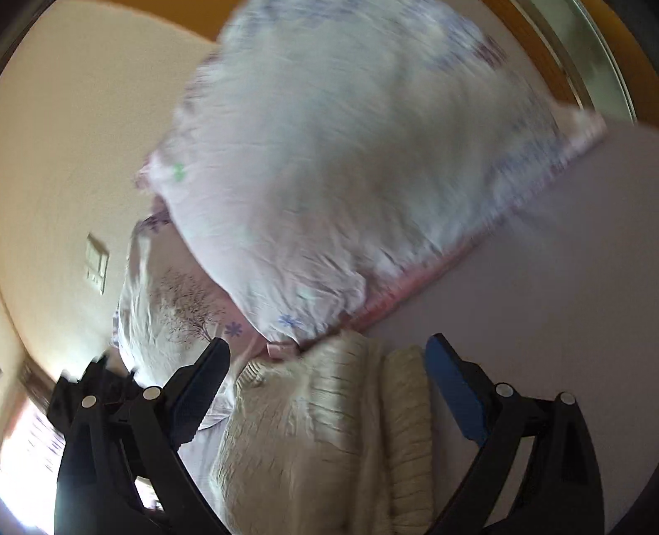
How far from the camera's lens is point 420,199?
19.3cm

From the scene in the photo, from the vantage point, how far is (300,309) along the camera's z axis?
0.269 metres

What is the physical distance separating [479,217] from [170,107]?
490 mm

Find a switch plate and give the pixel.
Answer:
(97, 263)

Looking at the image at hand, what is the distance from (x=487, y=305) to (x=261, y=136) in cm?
22.1

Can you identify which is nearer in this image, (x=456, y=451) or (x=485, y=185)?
(x=456, y=451)

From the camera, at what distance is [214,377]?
89 millimetres

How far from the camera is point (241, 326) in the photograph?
1.167 feet

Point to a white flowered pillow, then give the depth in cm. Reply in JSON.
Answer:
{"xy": [350, 164], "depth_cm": 18.1}

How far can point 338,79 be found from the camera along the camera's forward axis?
0.150m

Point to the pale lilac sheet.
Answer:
(557,288)

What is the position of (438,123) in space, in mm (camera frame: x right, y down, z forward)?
(80, -106, 155)

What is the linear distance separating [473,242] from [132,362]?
630mm

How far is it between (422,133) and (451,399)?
0.170m

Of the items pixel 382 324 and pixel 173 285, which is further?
pixel 173 285

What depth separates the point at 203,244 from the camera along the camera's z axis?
10.38 inches

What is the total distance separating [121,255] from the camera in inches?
19.25

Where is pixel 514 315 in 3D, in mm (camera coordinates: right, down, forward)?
(130, 33, 144)

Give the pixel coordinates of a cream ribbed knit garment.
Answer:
(329, 425)

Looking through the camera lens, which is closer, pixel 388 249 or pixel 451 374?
pixel 451 374

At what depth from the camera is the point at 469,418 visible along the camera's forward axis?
65mm
